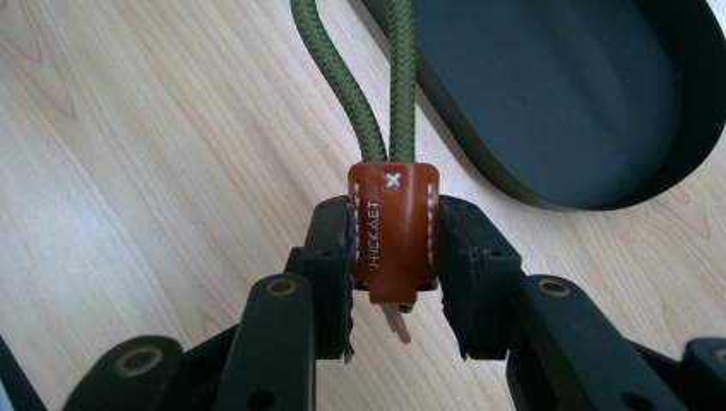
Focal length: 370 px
From where this photo was taken, how far away is the black oval tray at pixel (591, 95)?
=> 233 millimeters.
Give an estimate of the distance between the point at (262, 165) and the black oval tray at pixel (591, 95).
=> 209 millimeters.
Depth order question: does the point at (541, 300) come after the point at (226, 79) going away from the camera? Return a boolean.
=> False
